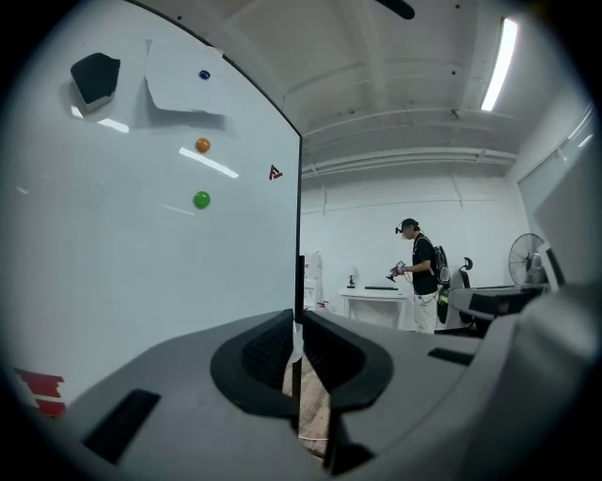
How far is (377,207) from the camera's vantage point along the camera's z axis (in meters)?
2.326

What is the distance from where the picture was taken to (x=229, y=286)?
27.8cm

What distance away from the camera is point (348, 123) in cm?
215.5

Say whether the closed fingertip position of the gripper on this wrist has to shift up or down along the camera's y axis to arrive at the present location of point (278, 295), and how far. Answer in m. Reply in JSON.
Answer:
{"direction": "down", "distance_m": 0.113}

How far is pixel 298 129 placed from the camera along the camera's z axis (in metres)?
2.438

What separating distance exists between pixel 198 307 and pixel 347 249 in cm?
245.7

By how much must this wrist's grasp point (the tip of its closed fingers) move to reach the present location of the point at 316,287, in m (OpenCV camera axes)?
(0.284, 0.740, 2.243)

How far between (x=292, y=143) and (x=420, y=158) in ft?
7.851

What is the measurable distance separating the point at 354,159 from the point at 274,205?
2.235 metres

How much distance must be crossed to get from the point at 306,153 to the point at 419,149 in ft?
7.296

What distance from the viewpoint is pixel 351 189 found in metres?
2.617

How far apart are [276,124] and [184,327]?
66.3cm

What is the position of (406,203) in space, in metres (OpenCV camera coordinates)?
(1.864, -0.652, 2.085)

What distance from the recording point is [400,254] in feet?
6.622

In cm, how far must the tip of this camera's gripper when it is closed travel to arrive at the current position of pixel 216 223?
25.1

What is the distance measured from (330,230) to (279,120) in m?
2.307

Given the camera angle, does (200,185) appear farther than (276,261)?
No

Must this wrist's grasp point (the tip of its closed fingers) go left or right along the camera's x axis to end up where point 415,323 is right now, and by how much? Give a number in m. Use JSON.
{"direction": "right", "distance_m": 1.295}

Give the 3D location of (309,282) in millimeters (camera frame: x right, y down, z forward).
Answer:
(180, 715, 2377)

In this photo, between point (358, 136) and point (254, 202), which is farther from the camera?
point (358, 136)

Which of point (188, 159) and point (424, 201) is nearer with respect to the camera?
point (188, 159)

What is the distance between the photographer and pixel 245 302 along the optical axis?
310 mm

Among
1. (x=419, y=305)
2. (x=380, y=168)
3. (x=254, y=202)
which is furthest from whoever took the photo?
(x=380, y=168)

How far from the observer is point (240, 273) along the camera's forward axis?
1.003 feet

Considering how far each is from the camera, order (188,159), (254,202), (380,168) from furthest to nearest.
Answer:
1. (380,168)
2. (254,202)
3. (188,159)

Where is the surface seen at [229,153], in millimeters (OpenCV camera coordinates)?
(-168, -210, 289)

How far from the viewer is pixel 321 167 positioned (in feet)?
7.817
